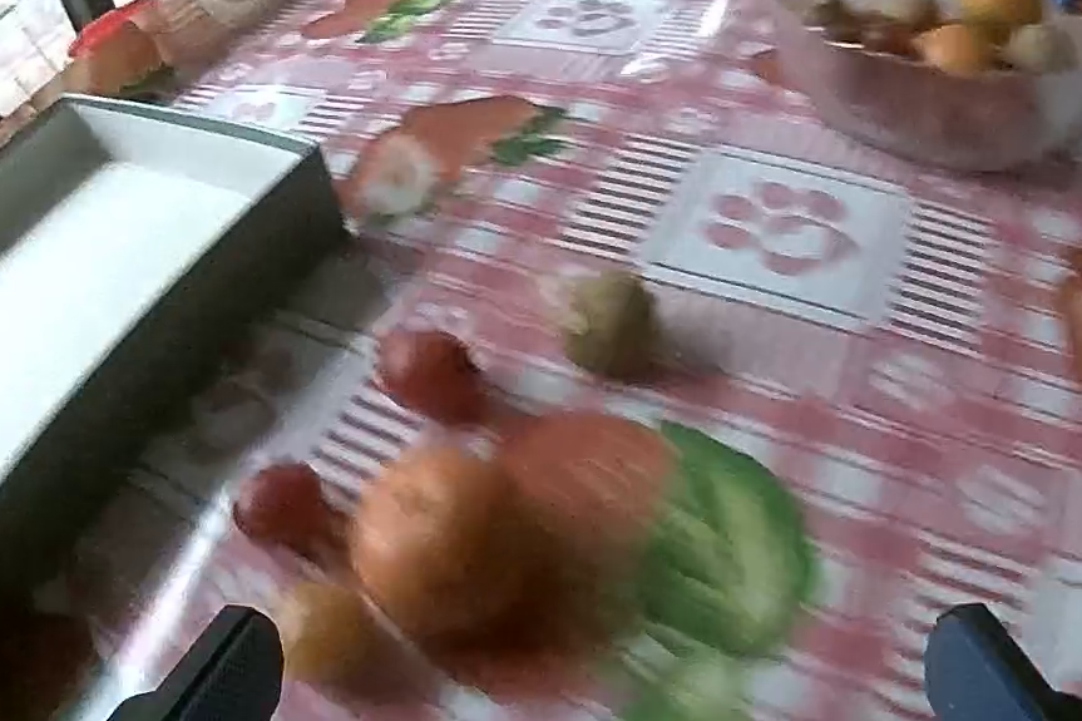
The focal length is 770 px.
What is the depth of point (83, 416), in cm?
17.9
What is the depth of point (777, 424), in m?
0.188
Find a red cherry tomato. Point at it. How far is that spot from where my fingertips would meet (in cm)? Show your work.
Where the fingertips would meet: pixel (607, 607), depth ≈ 12.9 cm
Red cherry tomato: pixel (429, 371), depth ≈ 18.8 cm
Ahead = object depth - fingertip depth = 18.8 - 12.9 = 5.9 cm
Right of the fingertips ≈ -4.4 cm
Down from the fingertips ≈ -4.2 cm
Straight-line distance = √(ahead² + right² + down²) = √(5.9² + (-4.4)² + (-4.2)²) = 8.5 cm
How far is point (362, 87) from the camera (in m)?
0.325
